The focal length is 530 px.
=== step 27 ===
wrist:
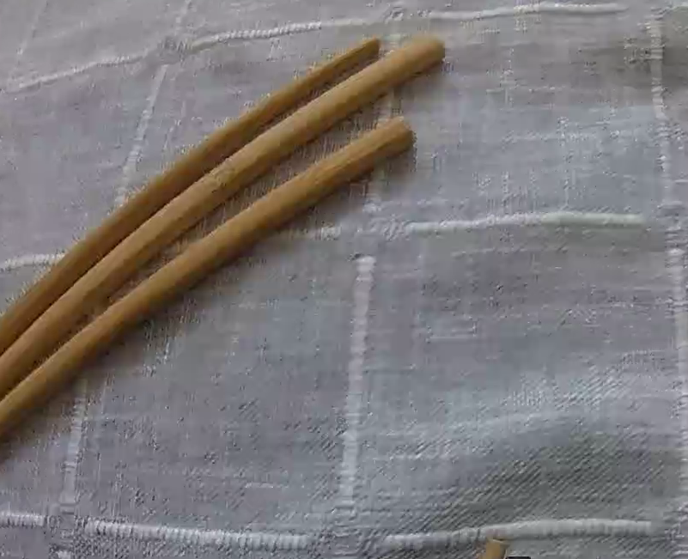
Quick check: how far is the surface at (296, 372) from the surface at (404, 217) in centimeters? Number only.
4.4
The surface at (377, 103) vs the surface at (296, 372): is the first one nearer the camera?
No
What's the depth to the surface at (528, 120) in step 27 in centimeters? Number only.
14.6
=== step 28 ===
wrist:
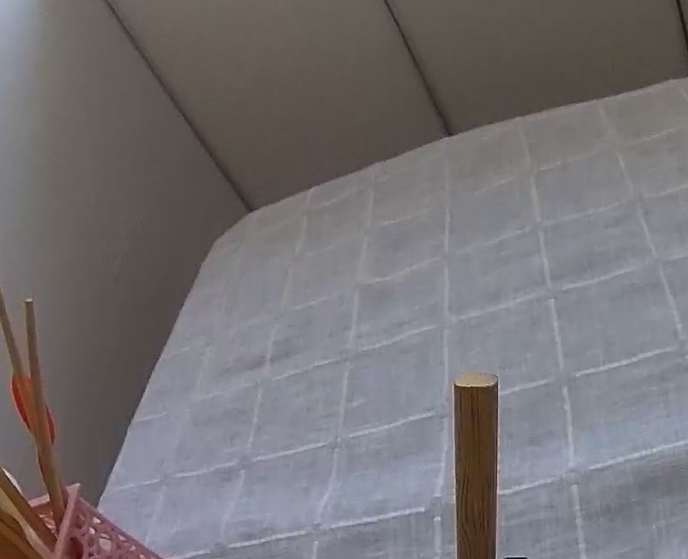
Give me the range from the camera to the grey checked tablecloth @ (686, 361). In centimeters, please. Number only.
27.3
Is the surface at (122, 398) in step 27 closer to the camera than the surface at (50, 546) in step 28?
Yes
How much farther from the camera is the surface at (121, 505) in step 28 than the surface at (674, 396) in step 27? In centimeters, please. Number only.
30.2
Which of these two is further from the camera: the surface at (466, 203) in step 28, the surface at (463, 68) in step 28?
surface at (463, 68) in step 28
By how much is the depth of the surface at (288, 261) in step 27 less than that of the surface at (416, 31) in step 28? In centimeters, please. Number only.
73.1
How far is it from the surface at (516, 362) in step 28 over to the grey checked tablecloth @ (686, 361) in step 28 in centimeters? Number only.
9.9
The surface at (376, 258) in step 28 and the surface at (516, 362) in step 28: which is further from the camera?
surface at (376, 258) in step 28
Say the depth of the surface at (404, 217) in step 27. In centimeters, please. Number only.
14.1
